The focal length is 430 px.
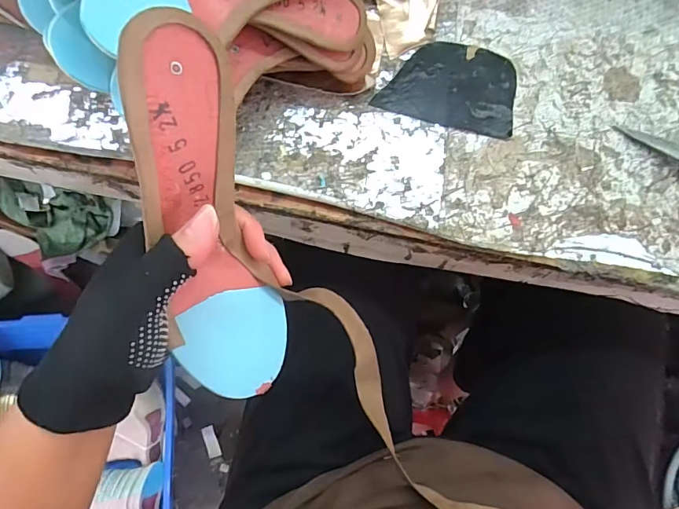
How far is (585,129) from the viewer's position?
364 mm

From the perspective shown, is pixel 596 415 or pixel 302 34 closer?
pixel 302 34

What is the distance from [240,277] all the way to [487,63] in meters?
0.283

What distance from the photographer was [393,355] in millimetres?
463

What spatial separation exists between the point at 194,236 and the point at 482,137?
0.855 feet

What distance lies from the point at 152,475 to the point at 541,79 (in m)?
1.010

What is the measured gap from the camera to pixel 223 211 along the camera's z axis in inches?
9.16

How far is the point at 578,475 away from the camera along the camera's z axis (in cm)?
42.2

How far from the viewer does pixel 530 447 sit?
453mm

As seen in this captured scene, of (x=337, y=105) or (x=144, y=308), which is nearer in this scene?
(x=144, y=308)

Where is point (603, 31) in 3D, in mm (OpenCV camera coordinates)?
(232, -197, 382)

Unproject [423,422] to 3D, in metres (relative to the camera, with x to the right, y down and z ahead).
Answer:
(0.187, 0.376, 0.972)

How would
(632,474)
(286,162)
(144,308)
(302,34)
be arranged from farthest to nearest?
(632,474) > (286,162) > (302,34) > (144,308)

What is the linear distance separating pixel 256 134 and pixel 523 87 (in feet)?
0.757

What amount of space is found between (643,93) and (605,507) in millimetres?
376

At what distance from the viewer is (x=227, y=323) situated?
258mm

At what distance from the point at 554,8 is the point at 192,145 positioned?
361mm

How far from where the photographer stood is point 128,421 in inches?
36.03

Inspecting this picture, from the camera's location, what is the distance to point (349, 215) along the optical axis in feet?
1.137

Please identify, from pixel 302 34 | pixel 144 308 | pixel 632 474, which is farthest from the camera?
pixel 632 474

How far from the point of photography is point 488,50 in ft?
1.249

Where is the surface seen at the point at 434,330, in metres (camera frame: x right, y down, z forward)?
(0.213, 0.170, 0.970)

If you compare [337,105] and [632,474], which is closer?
[337,105]
